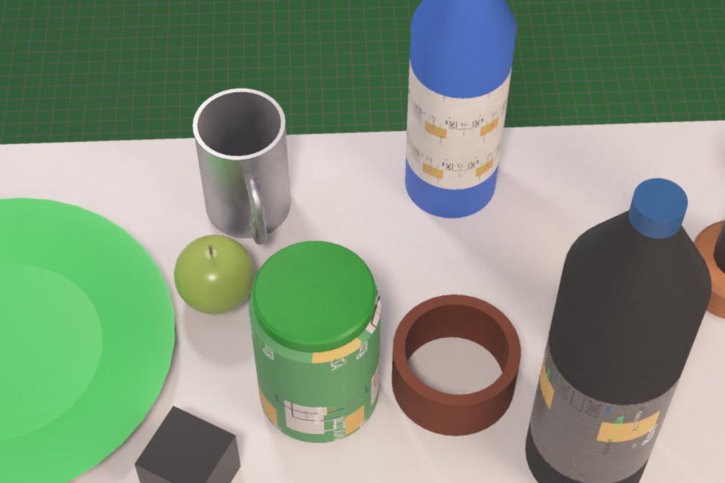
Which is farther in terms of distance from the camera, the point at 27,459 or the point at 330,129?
the point at 330,129

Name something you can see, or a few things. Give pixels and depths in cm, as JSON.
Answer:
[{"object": "jar", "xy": [316, 340], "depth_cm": 90.3}, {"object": "mug", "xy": [245, 176], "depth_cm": 104.9}]

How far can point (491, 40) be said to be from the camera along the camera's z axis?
978mm

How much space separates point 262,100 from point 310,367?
0.832ft

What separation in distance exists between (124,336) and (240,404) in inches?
4.17

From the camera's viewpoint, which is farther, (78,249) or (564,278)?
(78,249)

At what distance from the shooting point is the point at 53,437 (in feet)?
3.321

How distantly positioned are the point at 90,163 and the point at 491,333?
37.5 cm

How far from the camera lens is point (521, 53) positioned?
2.069 m

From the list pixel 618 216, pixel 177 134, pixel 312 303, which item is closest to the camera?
pixel 618 216

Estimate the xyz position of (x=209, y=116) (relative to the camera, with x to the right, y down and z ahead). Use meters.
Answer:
(-0.119, -0.098, 1.083)

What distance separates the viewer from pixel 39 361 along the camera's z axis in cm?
105.4

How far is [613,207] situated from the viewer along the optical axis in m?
1.142

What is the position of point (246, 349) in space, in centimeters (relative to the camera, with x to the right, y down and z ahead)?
(-8.9, 8.3, 106.4)

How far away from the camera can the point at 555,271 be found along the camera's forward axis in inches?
43.54

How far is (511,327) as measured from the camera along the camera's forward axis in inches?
40.15

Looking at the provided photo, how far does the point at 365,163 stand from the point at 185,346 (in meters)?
0.227

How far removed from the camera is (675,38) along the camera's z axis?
6.847 feet
